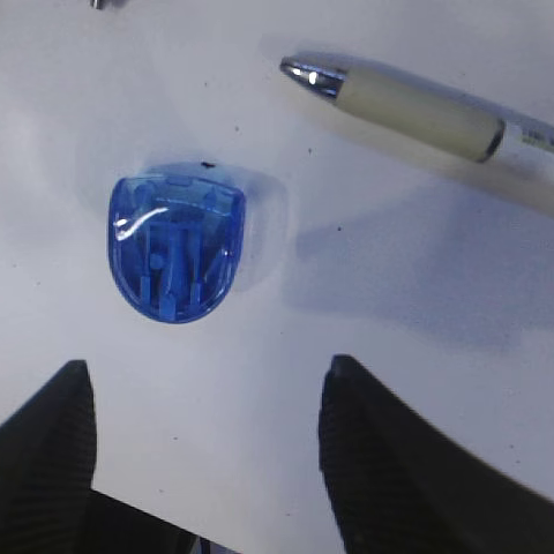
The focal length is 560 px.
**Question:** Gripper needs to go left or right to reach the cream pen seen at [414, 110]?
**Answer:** right

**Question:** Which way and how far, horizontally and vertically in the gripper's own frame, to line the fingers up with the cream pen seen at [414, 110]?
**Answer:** 5.2 centimetres to the right and 4.8 centimetres up

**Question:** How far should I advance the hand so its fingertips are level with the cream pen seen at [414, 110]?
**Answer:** about 4.0 centimetres

